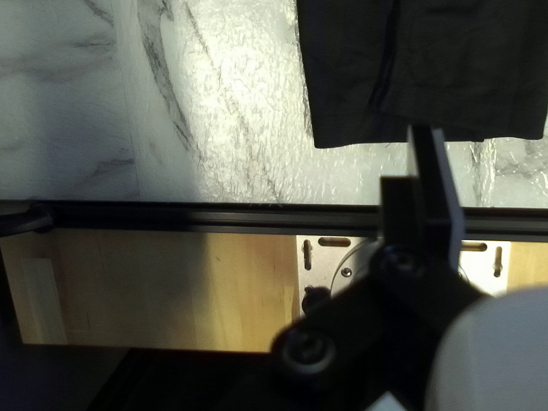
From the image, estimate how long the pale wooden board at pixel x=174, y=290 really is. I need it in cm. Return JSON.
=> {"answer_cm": 28.1}
